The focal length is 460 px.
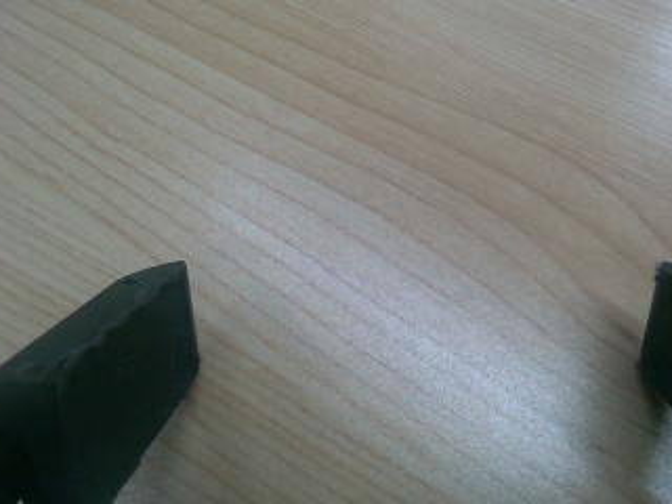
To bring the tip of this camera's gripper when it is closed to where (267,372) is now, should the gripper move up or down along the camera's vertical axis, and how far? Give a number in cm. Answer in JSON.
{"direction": "down", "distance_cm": 1.9}

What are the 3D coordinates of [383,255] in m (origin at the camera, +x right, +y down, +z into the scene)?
(0.011, 0.001, 0.106)

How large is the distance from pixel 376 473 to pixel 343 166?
72 mm

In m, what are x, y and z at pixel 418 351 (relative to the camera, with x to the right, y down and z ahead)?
(0.018, 0.021, 0.096)

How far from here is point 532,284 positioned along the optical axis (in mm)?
100

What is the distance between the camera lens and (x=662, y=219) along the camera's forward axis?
0.342ft

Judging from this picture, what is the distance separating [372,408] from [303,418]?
14mm

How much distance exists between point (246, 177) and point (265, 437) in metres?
0.063

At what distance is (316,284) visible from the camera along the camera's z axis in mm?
104

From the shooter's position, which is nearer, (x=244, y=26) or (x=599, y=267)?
(x=599, y=267)

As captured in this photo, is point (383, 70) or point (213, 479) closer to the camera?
point (213, 479)

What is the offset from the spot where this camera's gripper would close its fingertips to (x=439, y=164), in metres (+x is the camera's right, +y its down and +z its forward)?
(0.008, -0.029, 0.005)

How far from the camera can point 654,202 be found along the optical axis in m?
0.106

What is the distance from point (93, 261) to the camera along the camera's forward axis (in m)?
0.111

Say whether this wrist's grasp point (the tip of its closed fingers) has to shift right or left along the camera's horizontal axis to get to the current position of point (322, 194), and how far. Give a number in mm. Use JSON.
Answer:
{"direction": "left", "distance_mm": 22}

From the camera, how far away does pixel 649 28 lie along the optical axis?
0.133 metres

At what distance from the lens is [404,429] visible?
3.51 inches

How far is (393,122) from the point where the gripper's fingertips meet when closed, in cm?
4.4

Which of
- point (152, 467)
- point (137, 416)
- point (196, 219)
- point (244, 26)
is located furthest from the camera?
point (244, 26)

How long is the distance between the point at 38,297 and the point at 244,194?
0.051 metres

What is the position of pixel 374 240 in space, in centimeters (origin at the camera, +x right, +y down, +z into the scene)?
(0.9, -0.3, 10.8)

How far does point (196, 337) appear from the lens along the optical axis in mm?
96

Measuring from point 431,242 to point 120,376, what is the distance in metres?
0.069

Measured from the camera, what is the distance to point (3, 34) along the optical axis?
0.151 m

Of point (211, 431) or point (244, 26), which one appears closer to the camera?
point (211, 431)

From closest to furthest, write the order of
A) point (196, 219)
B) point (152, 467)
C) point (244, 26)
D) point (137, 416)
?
point (137, 416) < point (152, 467) < point (196, 219) < point (244, 26)

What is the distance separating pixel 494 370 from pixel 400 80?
84 millimetres
